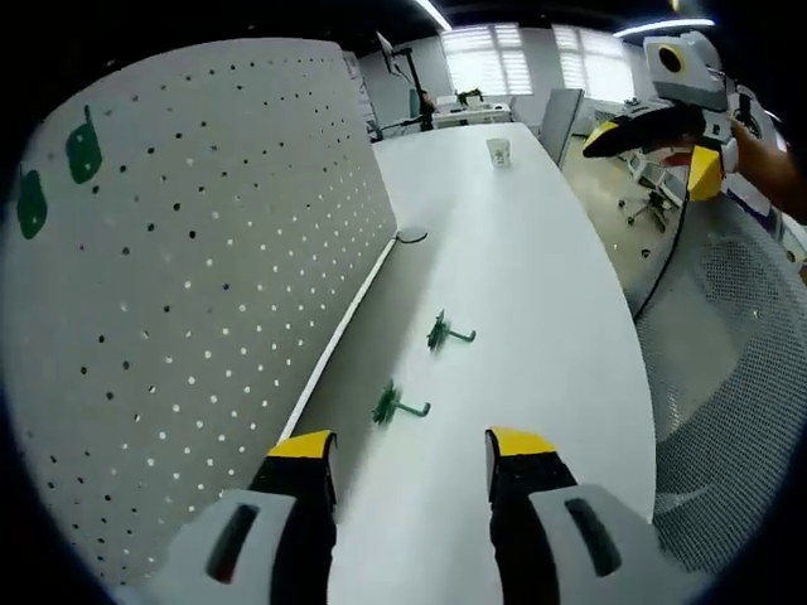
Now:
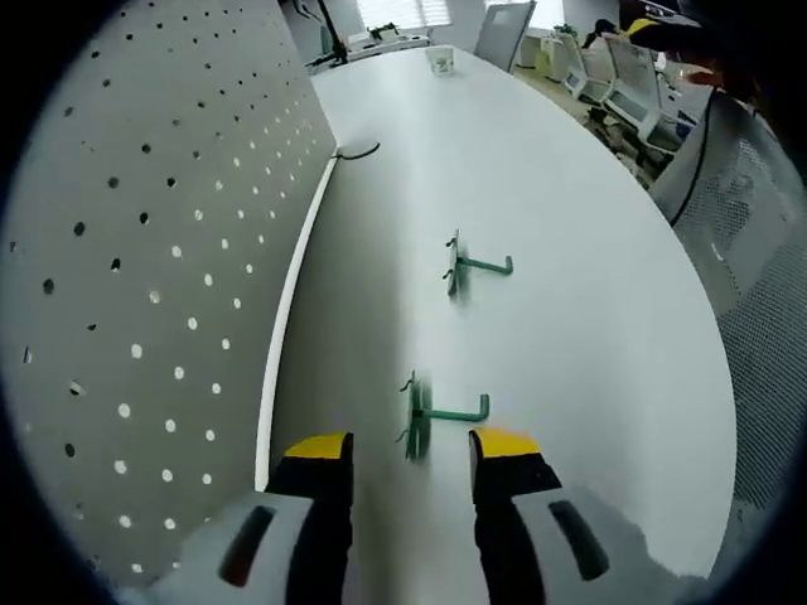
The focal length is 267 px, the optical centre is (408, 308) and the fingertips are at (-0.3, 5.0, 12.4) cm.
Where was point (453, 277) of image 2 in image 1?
[433, 337]
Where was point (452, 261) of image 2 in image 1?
[436, 327]
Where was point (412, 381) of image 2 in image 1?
[390, 385]
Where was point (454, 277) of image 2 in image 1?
[435, 337]
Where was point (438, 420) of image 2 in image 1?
[399, 409]
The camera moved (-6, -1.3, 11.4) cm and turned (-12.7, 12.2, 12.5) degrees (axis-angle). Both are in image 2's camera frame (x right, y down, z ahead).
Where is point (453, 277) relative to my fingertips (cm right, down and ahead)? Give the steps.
Match in image 1: (433, 337)
Lens distortion: small
Corrected for the turn = (433, 337) rotated by (12.7, -12.2, -12.5) degrees = (375, 278)
Shift in x = 375 - 453 = -78 px
Pixels from centre = 375 - 408 = -33 px
Depth = (focal length * move right - pixels from centre * move ahead) / shift = (267 * (-6) - (-33) * 11.4) / (-78) = (-1602 - (-376.2)) / (-78) = -1225.8 / (-78) = 15.7 cm
Right of the camera = (x - centre x) * depth / focal length = (453 - 408) * 15.7 / 267 = 2.6 cm
Down from the camera = (y - centre y) * depth / focal length = (277 - 308) * 15.7 / 267 = -1.8 cm
From the fingertips = (right, down, depth) - fingertips = (2.6, -1.8, 15.7) - (-0.3, 5.0, 12.4) = (2.9, -6.8, 3.3) cm
Between the fingers? no
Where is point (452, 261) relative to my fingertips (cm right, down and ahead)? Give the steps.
Match in image 1: (436, 327)
Lens distortion: small
Corrected for the turn = (436, 327) rotated by (12.7, -12.2, -12.5) degrees = (376, 267)
Shift in x = 376 - 452 = -76 px
Pixels from centre = 376 - 408 = -32 px
Depth = (focal length * move right - pixels from centre * move ahead) / shift = (267 * (-6) - (-32) * 11.4) / (-76) = (-1602 - (-364.8)) / (-76) = -1237.2 / (-76) = 16.3 cm
Right of the camera = (x - centre x) * depth / focal length = (452 - 408) * 16.3 / 267 = 2.7 cm
Down from the camera = (y - centre y) * depth / focal length = (261 - 308) * 16.3 / 267 = -2.9 cm
From the fingertips = (right, down, depth) - fingertips = (2.7, -2.9, 16.3) - (-0.3, 5.0, 12.4) = (3.0, -7.9, 3.9) cm
Between the fingers? no
